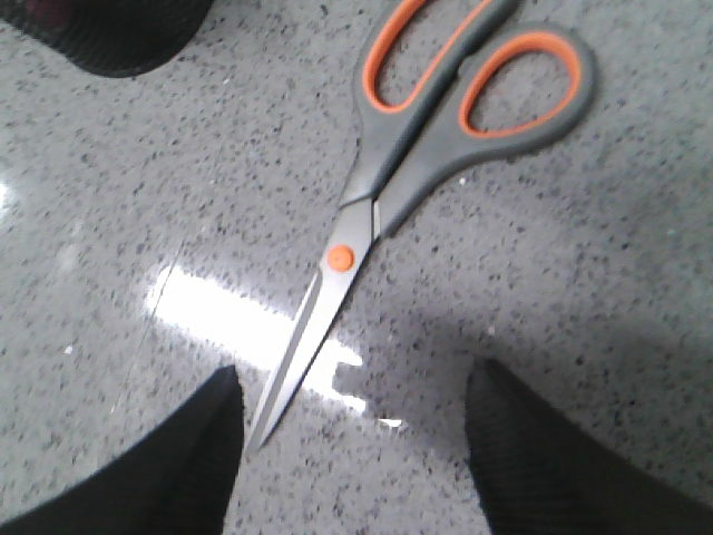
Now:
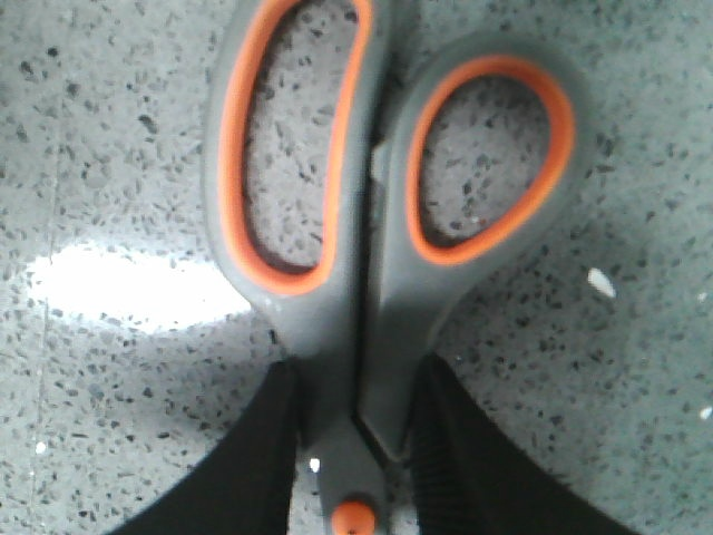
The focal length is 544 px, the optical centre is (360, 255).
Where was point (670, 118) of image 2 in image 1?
[635, 50]
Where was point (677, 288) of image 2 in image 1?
[622, 157]
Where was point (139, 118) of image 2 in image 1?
[320, 6]
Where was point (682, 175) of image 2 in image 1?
[637, 86]
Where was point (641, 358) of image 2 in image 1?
[588, 200]
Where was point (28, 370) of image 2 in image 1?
[219, 133]
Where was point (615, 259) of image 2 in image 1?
[583, 131]
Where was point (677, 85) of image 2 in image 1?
[643, 31]
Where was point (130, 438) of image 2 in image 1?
[261, 185]
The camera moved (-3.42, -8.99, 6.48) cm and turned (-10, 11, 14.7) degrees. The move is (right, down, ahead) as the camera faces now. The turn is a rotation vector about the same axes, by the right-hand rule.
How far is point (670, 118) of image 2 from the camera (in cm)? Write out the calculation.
Match in image 1: (635, 50)
Lens distortion: small
Corrected for the turn = (635, 50) rotated by (10, -11, -14.7) degrees = (461, -102)
Parallax in y = -102 - 118 = -220 px
Pixels from centre = -102 - 255 = -357 px
Depth = (focal length * move down - pixels from centre * move ahead) / parallax = (544 * (-8.99) - (-357) * 6.48) / (-220) = (-4890.56 - (-2313.36)) / (-220) = -2577.2 / (-220) = 11.7 cm
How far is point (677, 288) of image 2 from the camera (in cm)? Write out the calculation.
Match in image 1: (622, 157)
Lens distortion: small
Corrected for the turn = (622, 157) rotated by (10, -11, -14.7) degrees = (470, 15)
Parallax in y = 15 - 288 = -273 px
Pixels from centre = 15 - 255 = -240 px
Depth = (focal length * move down - pixels from centre * move ahead) / parallax = (544 * (-8.99) - (-240) * 6.48) / (-273) = (-4890.56 - (-1555.2)) / (-273) = -3335.36 / (-273) = 12.2 cm
